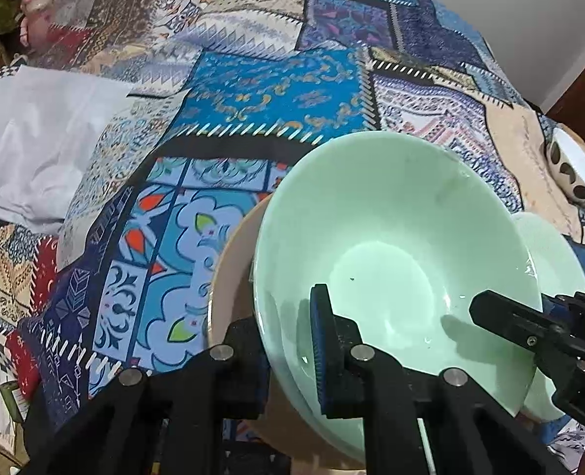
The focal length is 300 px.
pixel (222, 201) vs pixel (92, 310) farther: pixel (222, 201)
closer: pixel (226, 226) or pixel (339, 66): pixel (226, 226)
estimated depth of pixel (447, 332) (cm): 14.4
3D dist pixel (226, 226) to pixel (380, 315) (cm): 11.3
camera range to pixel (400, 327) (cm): 14.4
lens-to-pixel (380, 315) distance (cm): 14.3
